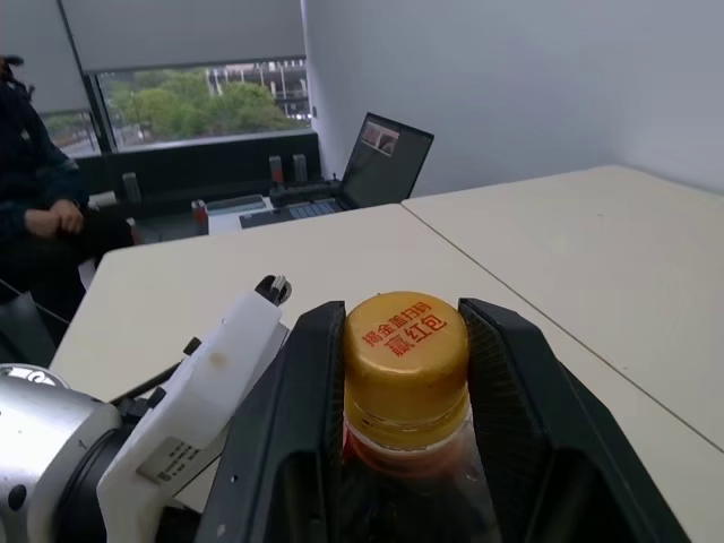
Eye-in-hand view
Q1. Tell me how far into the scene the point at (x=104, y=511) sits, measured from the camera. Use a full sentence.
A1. The point at (x=104, y=511) lies at roughly 10.9 centimeters from the camera.

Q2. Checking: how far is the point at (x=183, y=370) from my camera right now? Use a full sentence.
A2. From the viewpoint of this photo, the point at (x=183, y=370) is 10.5 centimeters away.

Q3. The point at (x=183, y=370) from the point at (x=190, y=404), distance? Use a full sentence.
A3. From the point at (x=183, y=370) to the point at (x=190, y=404) it is 1.4 centimeters.

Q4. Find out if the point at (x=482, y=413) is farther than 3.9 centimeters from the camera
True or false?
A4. True

